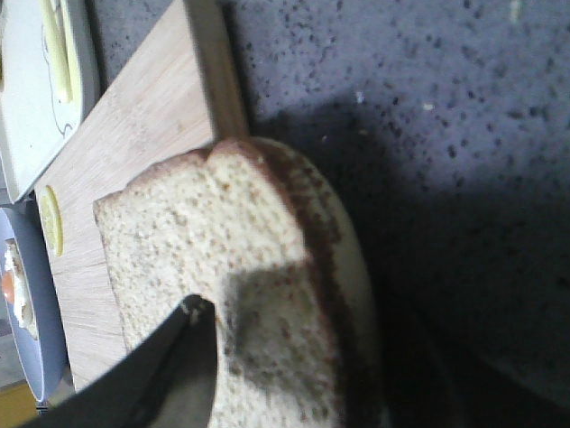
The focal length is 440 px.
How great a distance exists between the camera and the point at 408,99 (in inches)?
4.40

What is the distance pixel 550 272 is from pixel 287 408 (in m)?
0.070

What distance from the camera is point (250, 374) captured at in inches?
4.94

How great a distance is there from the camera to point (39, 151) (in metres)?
0.423

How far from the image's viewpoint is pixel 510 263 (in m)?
0.098

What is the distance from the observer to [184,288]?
0.147 metres

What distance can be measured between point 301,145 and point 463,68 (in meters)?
0.055

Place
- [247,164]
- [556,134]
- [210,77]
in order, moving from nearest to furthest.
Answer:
[556,134] → [247,164] → [210,77]

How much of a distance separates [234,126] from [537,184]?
0.323ft

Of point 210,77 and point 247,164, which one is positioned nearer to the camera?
point 247,164

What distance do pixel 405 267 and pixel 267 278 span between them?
3.7cm

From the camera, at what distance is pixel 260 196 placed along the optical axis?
0.110m

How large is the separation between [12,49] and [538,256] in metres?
0.526

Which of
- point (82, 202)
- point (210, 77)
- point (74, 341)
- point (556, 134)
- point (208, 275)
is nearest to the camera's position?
point (556, 134)

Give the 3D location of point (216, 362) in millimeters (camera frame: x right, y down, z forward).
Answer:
(-18, 39, 117)

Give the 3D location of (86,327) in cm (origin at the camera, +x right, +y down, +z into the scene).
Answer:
(-14.7, 8.4, 33.3)

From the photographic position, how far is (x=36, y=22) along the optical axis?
37.1 cm

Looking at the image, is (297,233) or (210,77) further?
(210,77)

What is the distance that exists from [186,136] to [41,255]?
35.8 cm

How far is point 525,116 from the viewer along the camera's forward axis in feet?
0.301

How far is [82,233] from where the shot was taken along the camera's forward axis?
11.94 inches

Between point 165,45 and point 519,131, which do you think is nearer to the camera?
point 519,131

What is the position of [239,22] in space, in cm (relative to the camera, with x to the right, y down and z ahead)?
(-1.6, -6.9, 16.0)
